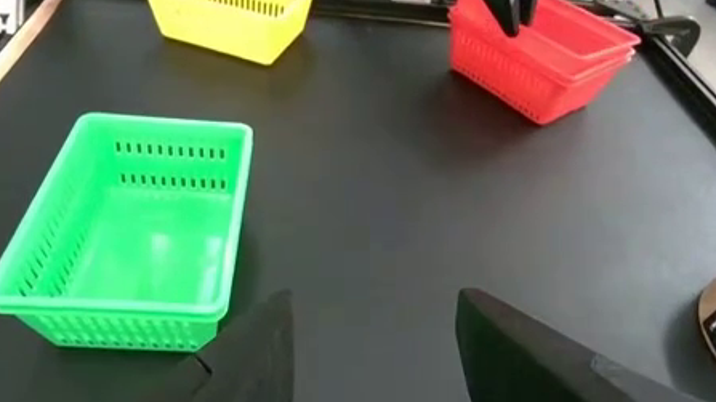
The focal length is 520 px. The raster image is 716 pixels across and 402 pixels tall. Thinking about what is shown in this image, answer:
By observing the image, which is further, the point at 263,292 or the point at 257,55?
the point at 257,55

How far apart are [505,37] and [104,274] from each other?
15.53 inches

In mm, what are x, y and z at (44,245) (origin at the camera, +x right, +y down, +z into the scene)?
(-171, 24, 278)

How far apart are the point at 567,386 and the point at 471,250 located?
0.315 m

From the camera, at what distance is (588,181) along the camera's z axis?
45.5cm

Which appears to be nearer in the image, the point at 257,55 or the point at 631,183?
the point at 631,183

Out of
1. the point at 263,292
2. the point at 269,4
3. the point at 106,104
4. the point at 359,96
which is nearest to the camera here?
the point at 263,292

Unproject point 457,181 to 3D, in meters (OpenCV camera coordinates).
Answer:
(0.081, -0.015, 0.433)

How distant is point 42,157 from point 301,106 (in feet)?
0.711

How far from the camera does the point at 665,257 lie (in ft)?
1.310

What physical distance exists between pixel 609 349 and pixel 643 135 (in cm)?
27.5

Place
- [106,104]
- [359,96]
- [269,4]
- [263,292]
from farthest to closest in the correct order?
[269,4] > [359,96] > [106,104] > [263,292]

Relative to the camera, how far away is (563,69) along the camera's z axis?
47.0 centimetres

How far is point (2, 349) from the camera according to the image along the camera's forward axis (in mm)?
276

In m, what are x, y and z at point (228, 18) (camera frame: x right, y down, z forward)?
(-0.123, -0.173, 0.503)

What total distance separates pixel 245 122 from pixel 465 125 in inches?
7.89

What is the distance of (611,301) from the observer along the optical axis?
358mm

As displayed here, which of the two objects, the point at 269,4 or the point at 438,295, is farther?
the point at 269,4

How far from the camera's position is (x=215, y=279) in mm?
322

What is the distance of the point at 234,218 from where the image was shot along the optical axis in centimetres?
29.0

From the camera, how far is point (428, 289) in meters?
0.348

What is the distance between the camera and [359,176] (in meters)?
0.423

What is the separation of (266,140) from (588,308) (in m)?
0.277
